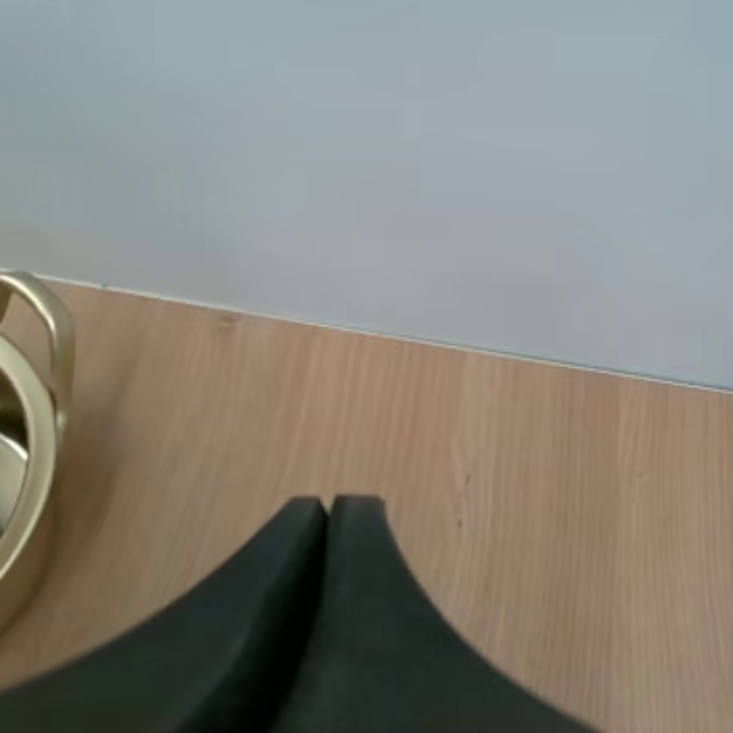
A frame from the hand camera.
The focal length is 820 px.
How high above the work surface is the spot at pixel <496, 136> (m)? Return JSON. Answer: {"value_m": 0.155}
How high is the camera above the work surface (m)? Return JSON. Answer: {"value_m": 0.369}
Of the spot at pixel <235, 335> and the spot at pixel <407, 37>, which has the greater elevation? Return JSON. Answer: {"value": "spot at pixel <407, 37>"}
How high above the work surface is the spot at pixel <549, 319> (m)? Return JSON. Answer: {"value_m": 0.038}
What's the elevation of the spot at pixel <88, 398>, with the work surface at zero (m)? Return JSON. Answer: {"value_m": 0.000}
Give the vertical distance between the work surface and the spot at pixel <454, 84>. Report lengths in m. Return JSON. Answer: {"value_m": 0.177}
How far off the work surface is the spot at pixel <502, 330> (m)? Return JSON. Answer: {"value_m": 0.022}
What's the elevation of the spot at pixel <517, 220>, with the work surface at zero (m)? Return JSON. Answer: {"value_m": 0.108}
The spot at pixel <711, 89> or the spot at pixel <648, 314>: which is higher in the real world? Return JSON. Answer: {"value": "spot at pixel <711, 89>"}
